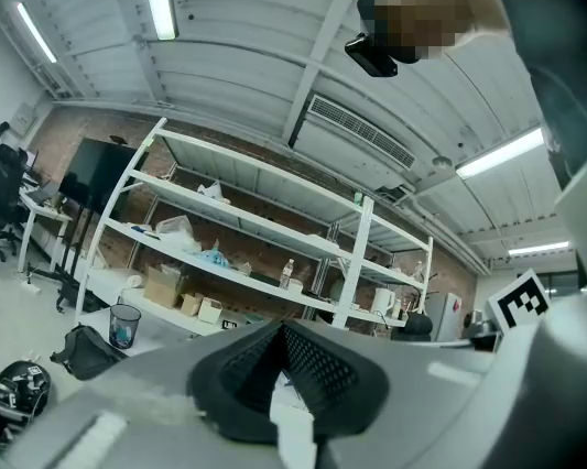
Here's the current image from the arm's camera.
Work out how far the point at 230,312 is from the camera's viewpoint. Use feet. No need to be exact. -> 4
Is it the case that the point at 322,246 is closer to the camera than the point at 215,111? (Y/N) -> Y
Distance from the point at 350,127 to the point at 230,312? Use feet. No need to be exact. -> 7
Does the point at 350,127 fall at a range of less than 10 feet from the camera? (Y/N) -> Y
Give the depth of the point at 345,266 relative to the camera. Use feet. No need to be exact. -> 4
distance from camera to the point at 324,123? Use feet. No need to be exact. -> 5
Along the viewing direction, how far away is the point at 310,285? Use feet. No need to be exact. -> 6
